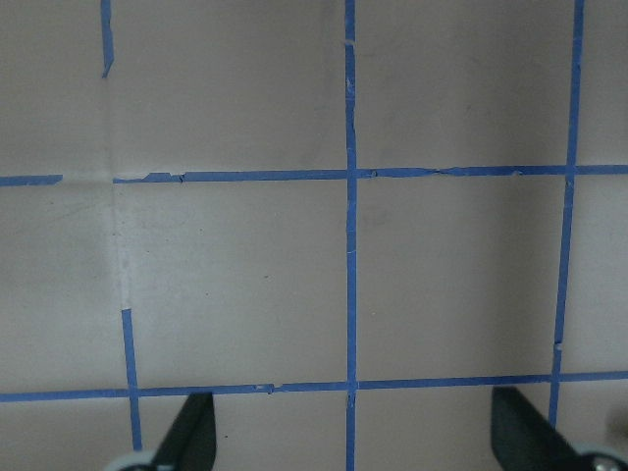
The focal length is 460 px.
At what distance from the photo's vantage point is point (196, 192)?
1.581 ft

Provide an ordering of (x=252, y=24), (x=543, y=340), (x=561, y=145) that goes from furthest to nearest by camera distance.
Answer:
1. (x=543, y=340)
2. (x=561, y=145)
3. (x=252, y=24)

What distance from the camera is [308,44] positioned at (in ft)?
1.517

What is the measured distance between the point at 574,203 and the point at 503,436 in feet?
1.439

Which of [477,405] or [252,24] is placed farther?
[477,405]

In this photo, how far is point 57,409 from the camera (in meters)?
0.515

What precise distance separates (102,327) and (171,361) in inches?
3.29

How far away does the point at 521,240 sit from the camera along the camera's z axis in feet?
1.650

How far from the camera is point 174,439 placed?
0.117 meters

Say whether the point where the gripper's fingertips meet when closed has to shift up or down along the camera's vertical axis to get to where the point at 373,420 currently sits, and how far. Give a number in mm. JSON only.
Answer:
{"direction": "down", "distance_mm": 157}

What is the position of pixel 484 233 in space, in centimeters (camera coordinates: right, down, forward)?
(18.4, -0.3, 50.0)

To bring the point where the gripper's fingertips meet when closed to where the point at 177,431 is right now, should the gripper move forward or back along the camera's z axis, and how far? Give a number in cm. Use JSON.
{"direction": "back", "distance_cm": 4.0}

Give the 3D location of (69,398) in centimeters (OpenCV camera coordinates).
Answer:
(-27.8, 18.4, 51.3)

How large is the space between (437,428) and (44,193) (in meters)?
0.508

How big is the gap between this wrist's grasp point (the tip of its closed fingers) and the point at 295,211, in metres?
0.341

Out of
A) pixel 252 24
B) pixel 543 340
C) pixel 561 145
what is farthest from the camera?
pixel 543 340

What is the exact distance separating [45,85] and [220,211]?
214 mm

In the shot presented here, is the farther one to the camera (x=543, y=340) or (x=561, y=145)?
(x=543, y=340)

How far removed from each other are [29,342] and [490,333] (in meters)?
0.514

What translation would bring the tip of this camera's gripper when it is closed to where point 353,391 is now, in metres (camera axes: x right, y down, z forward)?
(0.032, 0.121, 0.364)

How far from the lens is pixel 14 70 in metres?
0.456

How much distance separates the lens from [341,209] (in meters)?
0.490

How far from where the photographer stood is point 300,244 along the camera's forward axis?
1.624 ft

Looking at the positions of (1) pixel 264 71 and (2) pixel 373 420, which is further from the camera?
(2) pixel 373 420

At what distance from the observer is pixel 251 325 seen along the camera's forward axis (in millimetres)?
508

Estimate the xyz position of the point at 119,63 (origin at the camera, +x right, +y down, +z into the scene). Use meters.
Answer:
(-0.198, -0.174, 0.459)

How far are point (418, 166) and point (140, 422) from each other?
16.68 inches
